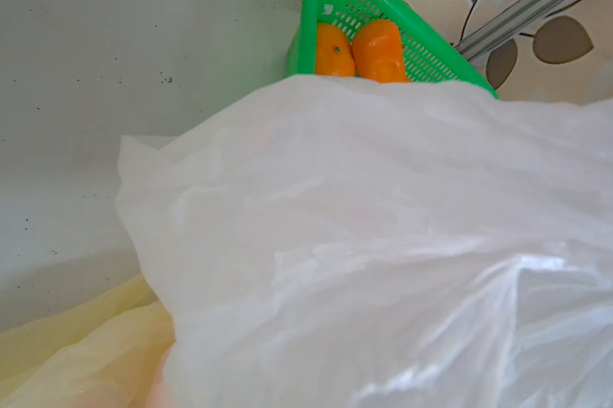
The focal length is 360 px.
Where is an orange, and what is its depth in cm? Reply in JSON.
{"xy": [378, 39], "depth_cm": 39.6}
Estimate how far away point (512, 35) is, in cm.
68.0
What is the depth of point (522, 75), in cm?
68.2
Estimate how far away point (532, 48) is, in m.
0.666
